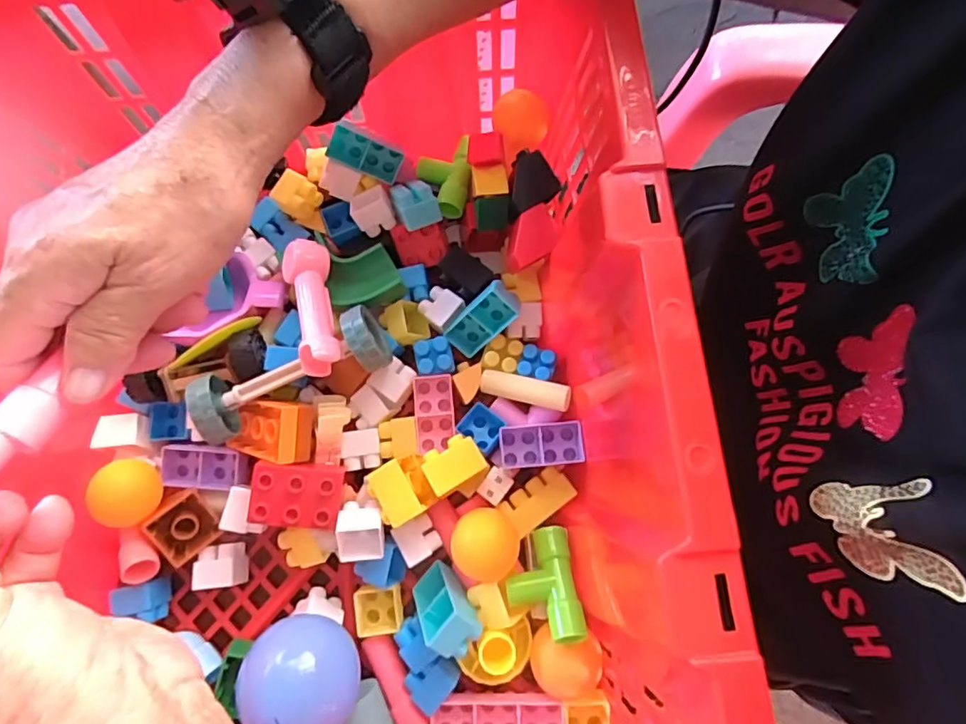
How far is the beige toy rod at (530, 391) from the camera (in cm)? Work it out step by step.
Edge pixels: (480, 379), (570, 399)
True size ≈ 5.7 cm
Apparent size = √((570 - 480)² + (399 - 379)²) = 92 px
Focal length ≈ 570 px
Depth = focal length × true size / apparent size = 570 × 5.7 / 92 = 35.3 cm
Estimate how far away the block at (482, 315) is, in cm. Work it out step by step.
Edge pixels: (453, 346), (512, 293)
True size ≈ 5.0 cm
Apparent size = √((512 - 453)² + (346 - 293)²) = 79 px
Depth = focal length × true size / apparent size = 570 × 5.0 / 79 = 36.1 cm
